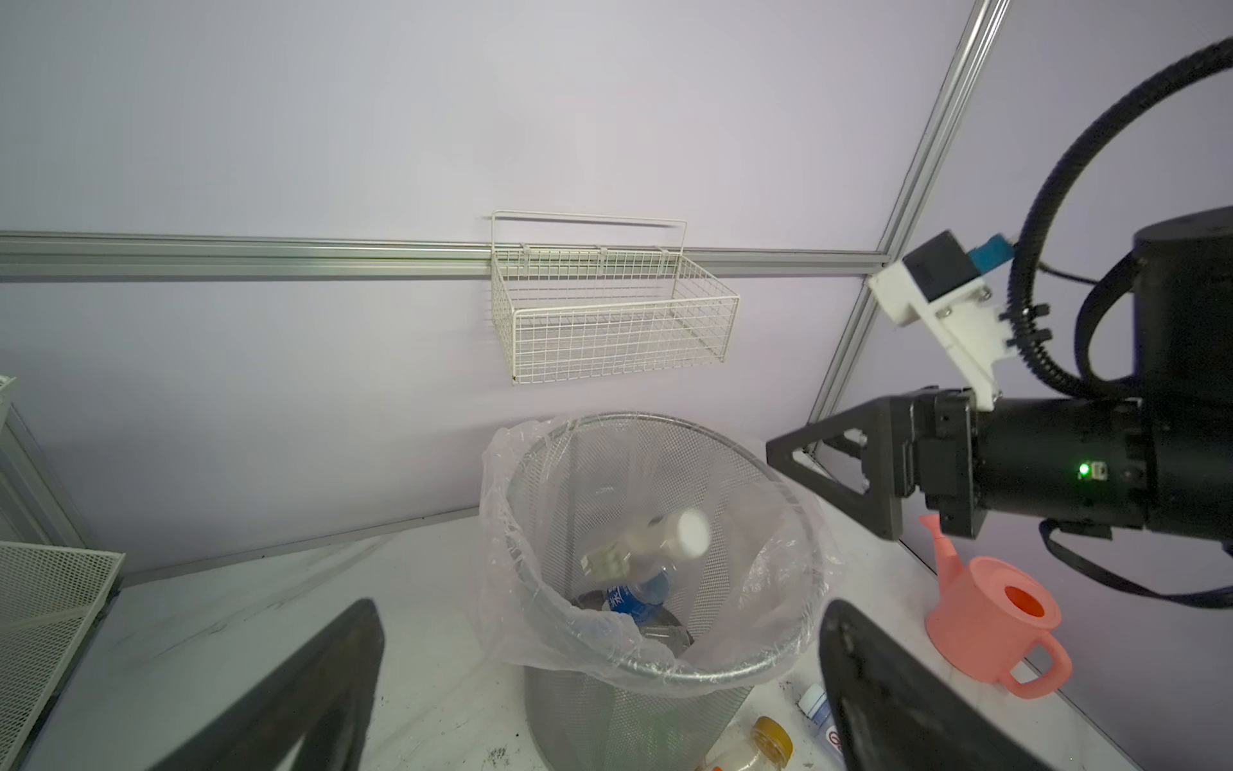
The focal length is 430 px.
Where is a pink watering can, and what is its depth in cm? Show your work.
Position in the image: (988, 614)
Opposite edges: (952, 664), (1014, 566)
Size in pixels = √((1014 − 952)² + (664 − 566)²) = 116 px
Real size ≈ 14.7 cm
Depth = focal length × real size / size in pixels = 430 × 14.7 / 116 = 54.5 cm
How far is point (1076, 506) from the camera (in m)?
0.20
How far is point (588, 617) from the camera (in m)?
0.28
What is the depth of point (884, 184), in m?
0.72
